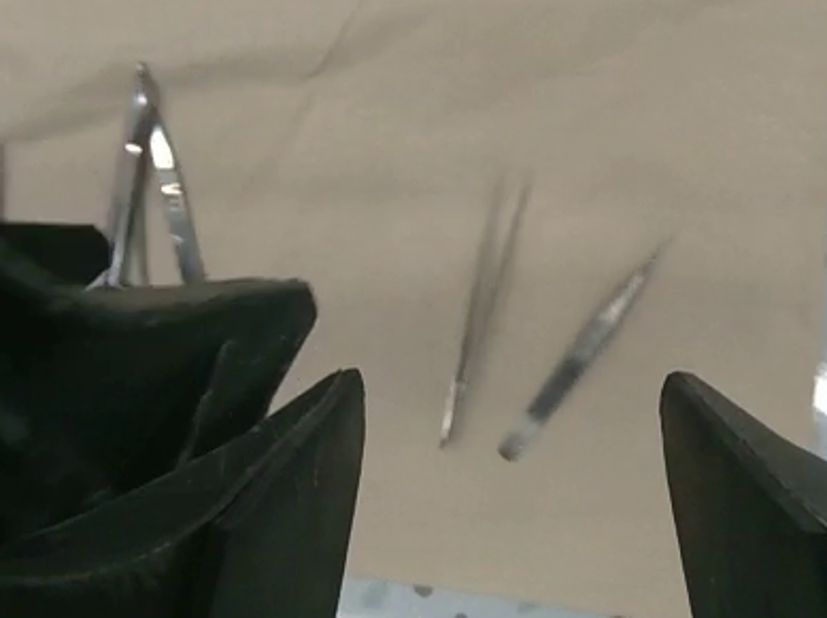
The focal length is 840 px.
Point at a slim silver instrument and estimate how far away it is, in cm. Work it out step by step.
Position in the image: (613, 313)
Edge pixels: (504, 455), (668, 240)
Size in the image = sqrt((668 - 504)^2 + (455 - 240)^2) = 270 px
Physical size: about 12.4 cm
Depth = focal length * physical size / size in the image = 840 * 12.4 / 270 = 38.6 cm
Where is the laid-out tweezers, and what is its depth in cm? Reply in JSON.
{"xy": [149, 149], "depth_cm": 40.1}
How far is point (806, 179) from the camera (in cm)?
34.9
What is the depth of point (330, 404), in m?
0.123
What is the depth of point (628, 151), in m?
0.361
